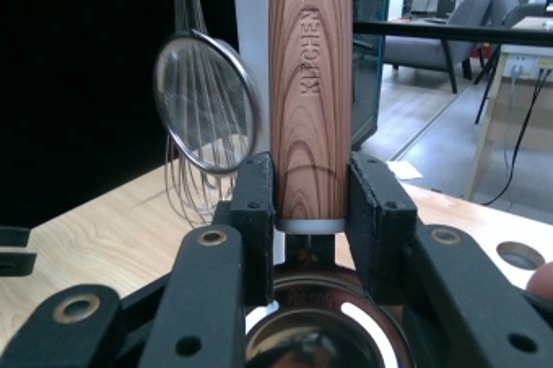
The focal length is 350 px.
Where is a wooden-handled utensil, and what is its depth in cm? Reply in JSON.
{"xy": [311, 100], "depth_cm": 9.6}
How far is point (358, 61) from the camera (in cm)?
184.2
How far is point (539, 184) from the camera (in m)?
1.716
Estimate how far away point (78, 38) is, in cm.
102.8
